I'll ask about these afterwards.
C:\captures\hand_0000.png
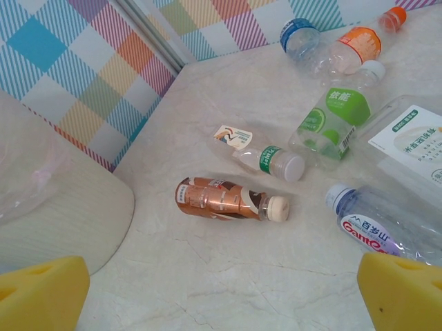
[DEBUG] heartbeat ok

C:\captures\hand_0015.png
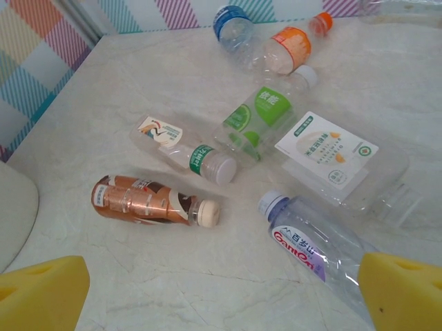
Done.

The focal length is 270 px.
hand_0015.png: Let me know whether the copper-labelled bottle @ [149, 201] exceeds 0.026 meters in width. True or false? True.
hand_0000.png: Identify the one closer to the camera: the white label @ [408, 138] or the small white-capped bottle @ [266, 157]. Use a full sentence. Comparing the white label @ [408, 138] with the small white-capped bottle @ [266, 157], the nearer to the camera is the white label.
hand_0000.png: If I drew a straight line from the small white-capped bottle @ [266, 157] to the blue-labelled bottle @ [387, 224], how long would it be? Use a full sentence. From the small white-capped bottle @ [266, 157] to the blue-labelled bottle @ [387, 224] it is 0.166 meters.
